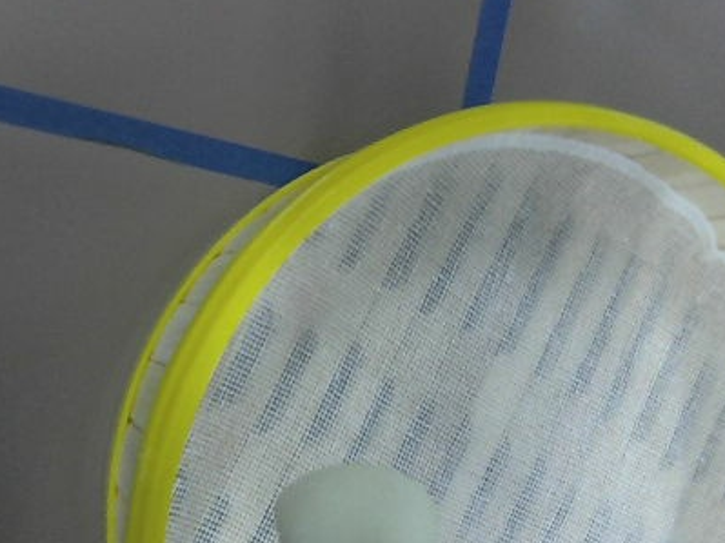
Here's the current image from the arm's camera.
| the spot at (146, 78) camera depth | 23.8cm |
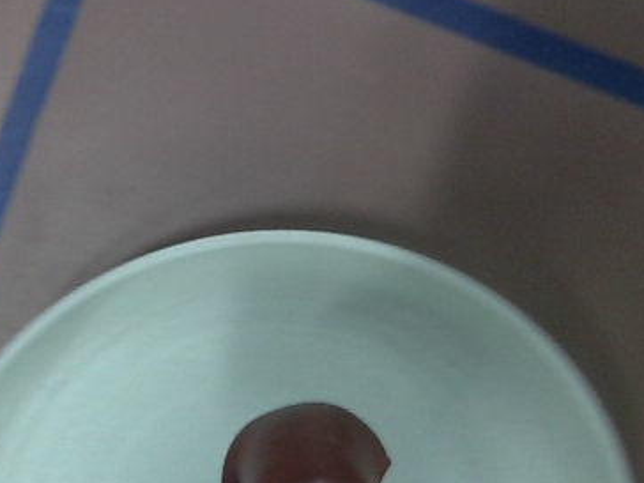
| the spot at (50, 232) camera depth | 23.2cm |
